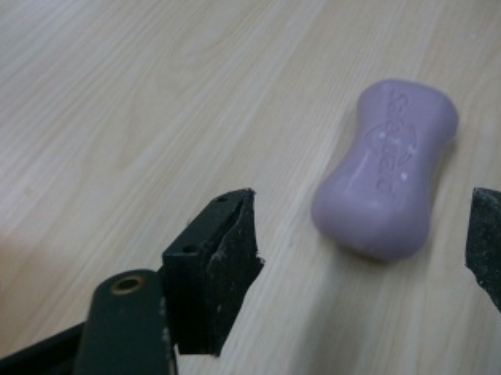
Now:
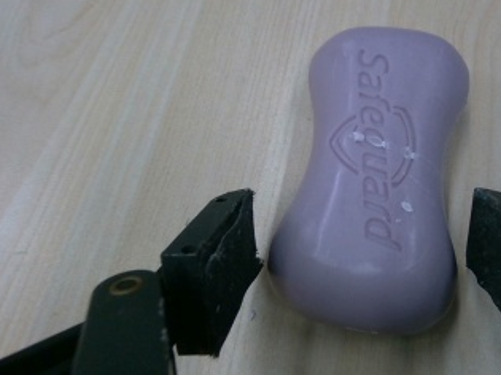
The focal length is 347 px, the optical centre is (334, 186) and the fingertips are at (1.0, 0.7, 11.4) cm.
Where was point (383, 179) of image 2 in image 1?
[392, 160]
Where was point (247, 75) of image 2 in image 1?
[315, 98]
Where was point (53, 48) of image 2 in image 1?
[191, 62]
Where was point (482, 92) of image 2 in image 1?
[469, 137]
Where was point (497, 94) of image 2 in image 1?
[479, 139]
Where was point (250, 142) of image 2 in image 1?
[309, 140]
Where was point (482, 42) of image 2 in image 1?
[475, 106]
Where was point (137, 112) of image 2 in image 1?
[237, 109]
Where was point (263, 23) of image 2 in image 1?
[331, 69]
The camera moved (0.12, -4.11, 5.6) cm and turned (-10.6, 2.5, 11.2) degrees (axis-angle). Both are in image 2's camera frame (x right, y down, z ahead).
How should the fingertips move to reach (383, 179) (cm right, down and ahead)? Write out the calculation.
Same point in image 1: (392, 160)
Lens distortion: small
Without the rotation = (392, 160) rotated by (10.6, -2.5, -11.2) degrees = (366, 85)
Disparity in y = 85 − 179 = -94 px
Pixels from centre = 85 − 186 = -101 px
Depth = (focal length × move down − pixels from centre × move ahead) ÷ disparity = (347 × (-4.11) − (-101) × 5.6) ÷ (-94) = (-1426.17 − (-565.6)) ÷ (-94) = -860.57 ÷ (-94) = 9.2 cm
Right of the camera = (x − centre x) × depth ÷ focal length = (383 − 334) × 9.2 ÷ 347 = 1.3 cm
Down from the camera = (y − centre y) × depth ÷ focal length = (179 − 186) × 9.2 ÷ 347 = -0.2 cm
From the fingertips = (right, down, depth) − fingertips = (1.3, -0.2, 9.2) − (1.0, 0.7, 11.4) = (0.3, -0.9, -2.2) cm
Between the fingers? maybe
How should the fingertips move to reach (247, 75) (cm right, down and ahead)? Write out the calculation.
Same point in image 1: (315, 98)
Lens distortion: small
Without the rotation = (315, 98) rotated by (10.6, -2.5, -11.2) degrees = (274, 33)
Disparity in y = 33 − 75 = -42 px
Pixels from centre = 33 − 186 = -153 px
Depth = (focal length × move down − pixels from centre × move ahead) ÷ disparity = (347 × (-4.11) − (-153) × 5.6) ÷ (-42) = (-1426.17 − (-856.8)) ÷ (-42) = -569.37 ÷ (-42) = 13.6 cm
Right of the camera = (x − centre x) × depth ÷ focal length = (247 − 334) × 13.6 ÷ 347 = -3.4 cm
Down from the camera = (y − centre y) × depth ÷ focal length = (75 − 186) × 13.6 ÷ 347 = -4.4 cm
From the fingertips = (right, down, depth) − fingertips = (-3.4, -4.4, 13.6) − (1.0, 0.7, 11.4) = (-4.4, -5.1, 2.2) cm
Between the fingers? no
